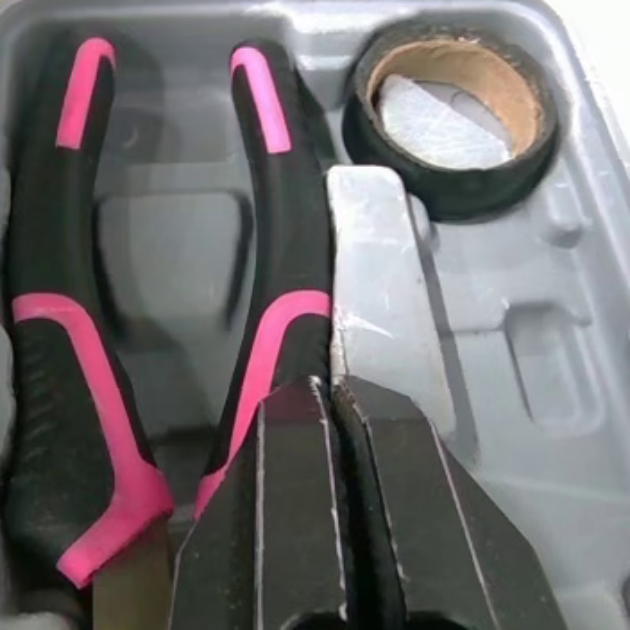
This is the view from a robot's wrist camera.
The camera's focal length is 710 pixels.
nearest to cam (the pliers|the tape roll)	The pliers
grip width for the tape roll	39 mm
